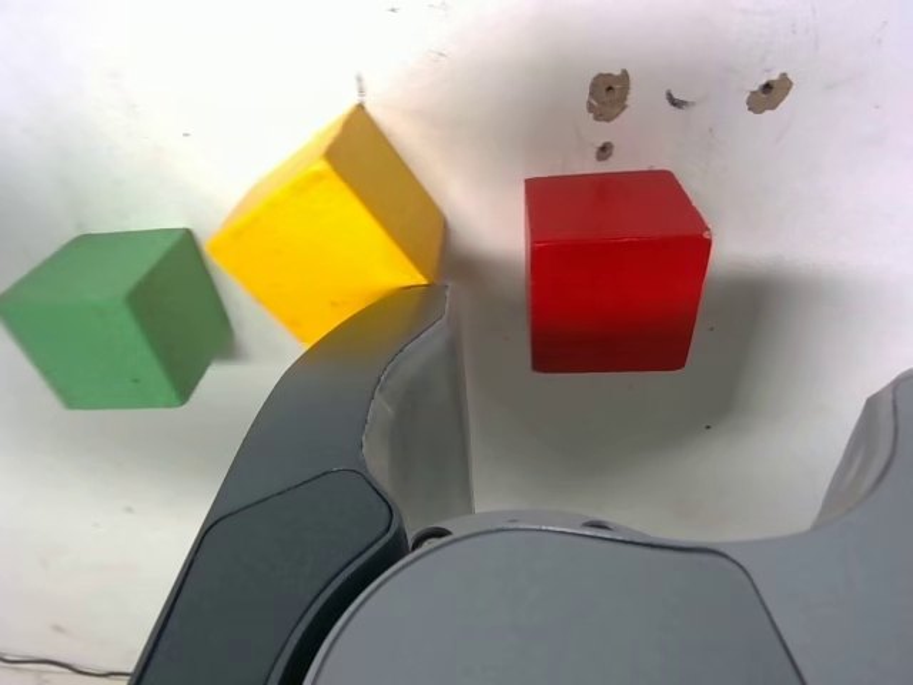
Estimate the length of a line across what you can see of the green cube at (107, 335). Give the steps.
Physical span ~ 5.6 cm
Opposite edges: (47, 382), (203, 264)
Span in pixels = sqrt((203 - 47)**2 + (382 - 264)**2) = 196 px
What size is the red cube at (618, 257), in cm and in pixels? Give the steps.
Physical span ~ 5.3 cm
Opposite edges: (616, 173), (622, 369)
Span in pixels = sqrt((622 - 616)**2 + (369 - 173)**2) = 196 px
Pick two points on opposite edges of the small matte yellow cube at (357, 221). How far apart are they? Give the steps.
Physical span ~ 5.3 cm
Opposite edges: (258, 299), (415, 177)
Span in pixels = sqrt((415 - 258)**2 + (299 - 177)**2) = 199 px
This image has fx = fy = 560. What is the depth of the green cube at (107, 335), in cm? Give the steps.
Distance = focal length * physical span / span in pixels = 560 * 5.6 / 196 = 16.0 cm
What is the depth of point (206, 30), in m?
0.138
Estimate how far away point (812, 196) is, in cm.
15.4
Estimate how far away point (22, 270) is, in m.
0.188
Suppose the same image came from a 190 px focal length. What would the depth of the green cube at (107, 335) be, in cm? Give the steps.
Distance = focal length * physical span / span in pixels = 190 * 5.6 / 196 = 5.4 cm
